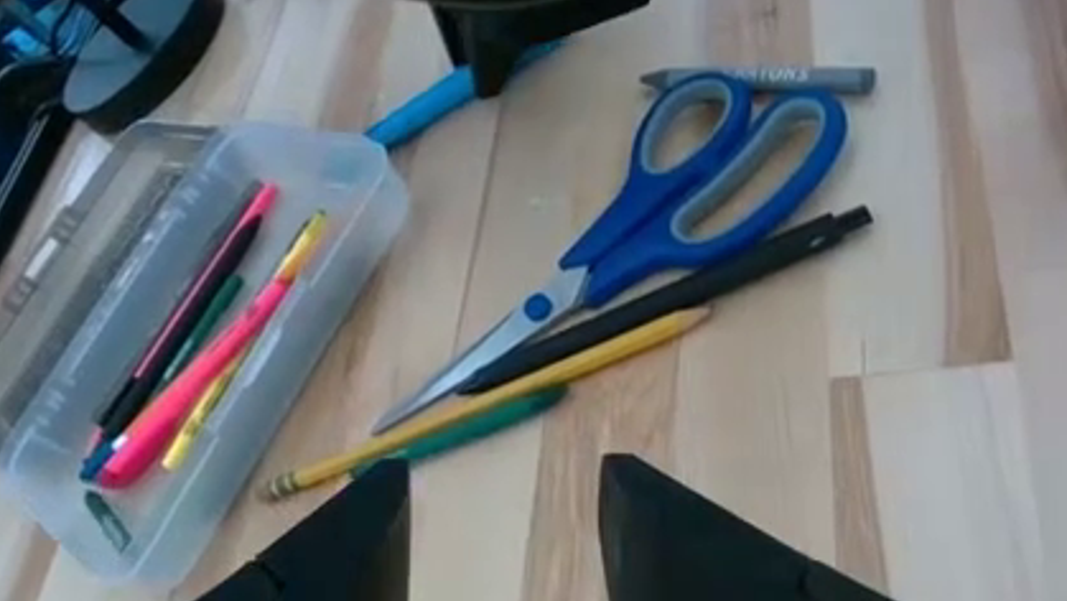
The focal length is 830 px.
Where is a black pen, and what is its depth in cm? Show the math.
Location: (816, 235)
Edges: (459, 392), (869, 212)
Apparent span = √((869 - 459)² + (392 - 212)²) = 448 px
Real span ≈ 14.5 cm
Depth = focal length · real span / apparent span = 830 · 14.5 / 448 = 26.9 cm
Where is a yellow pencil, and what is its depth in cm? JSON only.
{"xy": [658, 332], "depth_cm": 26.7}
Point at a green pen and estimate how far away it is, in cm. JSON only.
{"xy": [533, 406], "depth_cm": 28.3}
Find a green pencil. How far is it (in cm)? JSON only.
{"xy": [199, 334], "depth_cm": 41.0}
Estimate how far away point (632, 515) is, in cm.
8.9
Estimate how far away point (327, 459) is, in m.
0.327
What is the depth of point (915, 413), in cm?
21.6
